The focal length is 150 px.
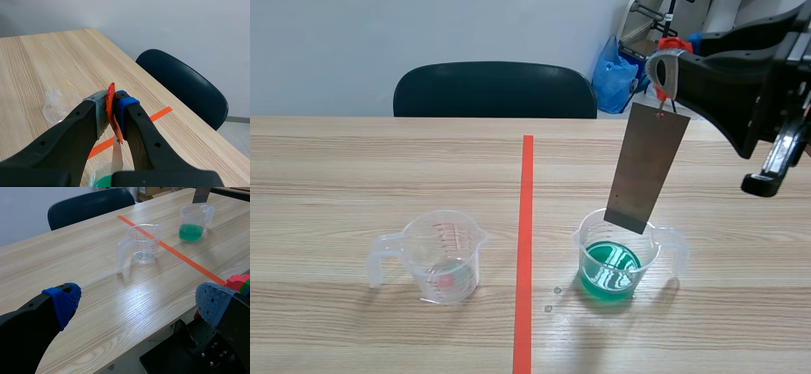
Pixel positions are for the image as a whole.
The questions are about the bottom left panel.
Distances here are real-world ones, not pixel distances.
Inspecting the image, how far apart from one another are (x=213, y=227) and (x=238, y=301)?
60.0 cm

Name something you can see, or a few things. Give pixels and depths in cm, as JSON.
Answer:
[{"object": "table", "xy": [128, 303], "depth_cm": 35.5}]

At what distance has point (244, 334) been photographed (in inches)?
2.81

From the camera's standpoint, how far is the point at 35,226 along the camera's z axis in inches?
36.74

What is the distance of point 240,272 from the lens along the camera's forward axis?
1.298 feet

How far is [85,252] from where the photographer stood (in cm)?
51.2

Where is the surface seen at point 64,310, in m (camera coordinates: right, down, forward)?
(-0.038, 0.017, 0.095)

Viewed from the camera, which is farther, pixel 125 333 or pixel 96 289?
pixel 96 289

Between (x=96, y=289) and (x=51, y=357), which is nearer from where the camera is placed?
(x=51, y=357)

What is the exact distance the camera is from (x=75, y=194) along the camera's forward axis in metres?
1.450

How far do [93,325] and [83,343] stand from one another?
0.040m

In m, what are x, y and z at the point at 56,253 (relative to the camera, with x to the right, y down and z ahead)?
(-0.238, -0.104, 0.523)

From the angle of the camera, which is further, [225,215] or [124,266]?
[225,215]

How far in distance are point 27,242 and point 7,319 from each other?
64.6 centimetres

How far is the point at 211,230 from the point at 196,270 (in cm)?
23.8

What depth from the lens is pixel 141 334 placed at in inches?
11.88

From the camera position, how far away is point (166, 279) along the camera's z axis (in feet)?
1.308

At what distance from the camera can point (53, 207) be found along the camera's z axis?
64.8cm
